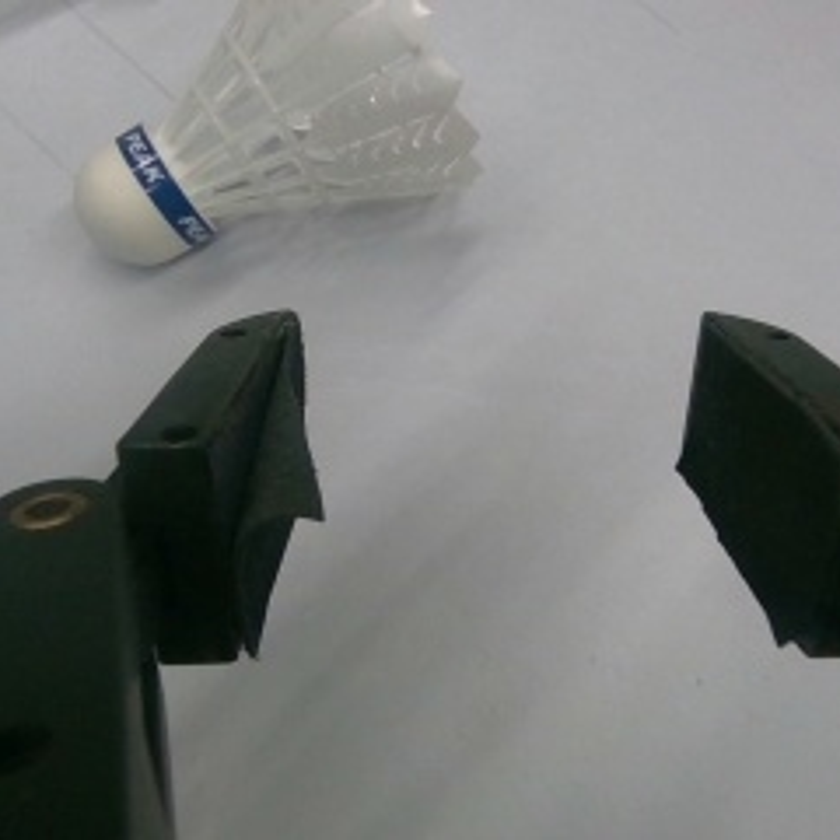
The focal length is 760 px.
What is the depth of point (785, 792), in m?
0.15
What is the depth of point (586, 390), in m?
0.17
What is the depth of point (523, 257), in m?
0.18
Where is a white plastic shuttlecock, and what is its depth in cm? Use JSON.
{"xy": [313, 124], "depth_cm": 14.4}
